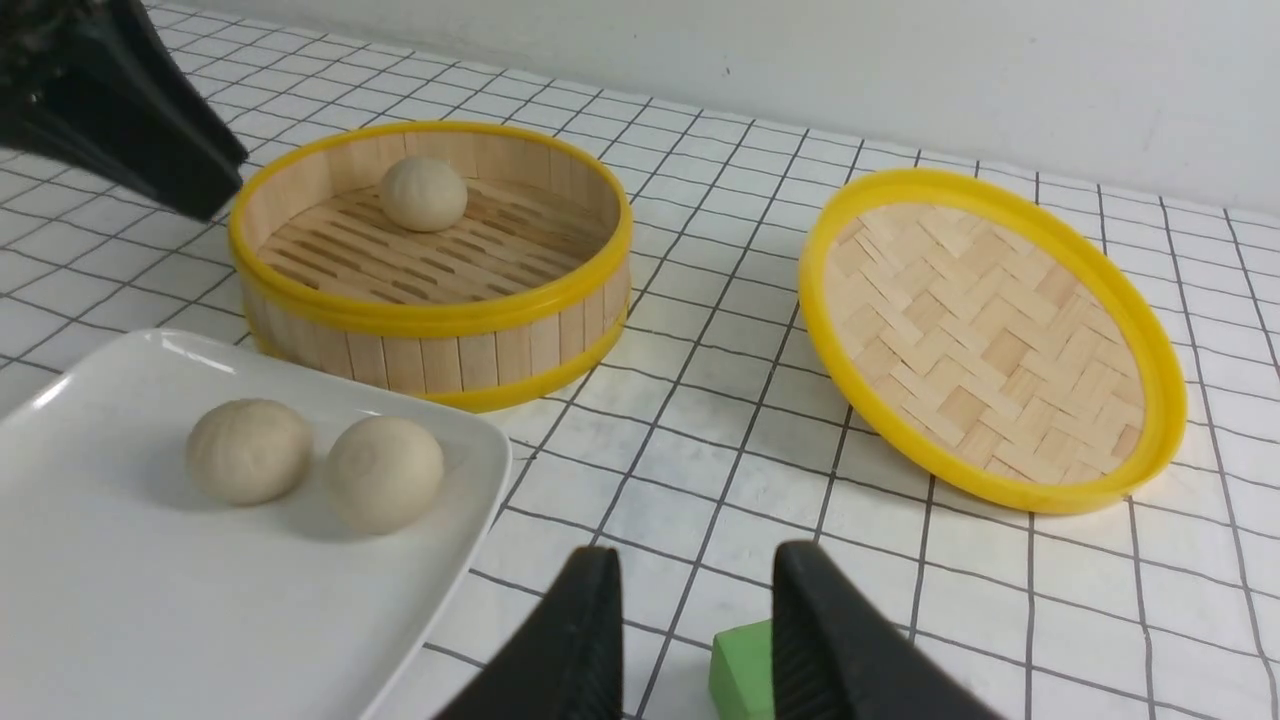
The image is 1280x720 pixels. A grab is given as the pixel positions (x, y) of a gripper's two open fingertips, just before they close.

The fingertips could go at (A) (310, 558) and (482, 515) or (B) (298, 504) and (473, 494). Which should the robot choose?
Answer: B

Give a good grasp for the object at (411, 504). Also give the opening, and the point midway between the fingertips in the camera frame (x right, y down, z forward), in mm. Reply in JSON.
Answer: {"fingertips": [[304, 513], [468, 473]], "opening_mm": 71, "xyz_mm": [-120, 52, 404]}

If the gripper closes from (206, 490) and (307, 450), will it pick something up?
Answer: No

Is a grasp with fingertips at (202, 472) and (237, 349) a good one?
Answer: No

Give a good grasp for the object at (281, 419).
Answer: [[170, 499], [339, 442]]

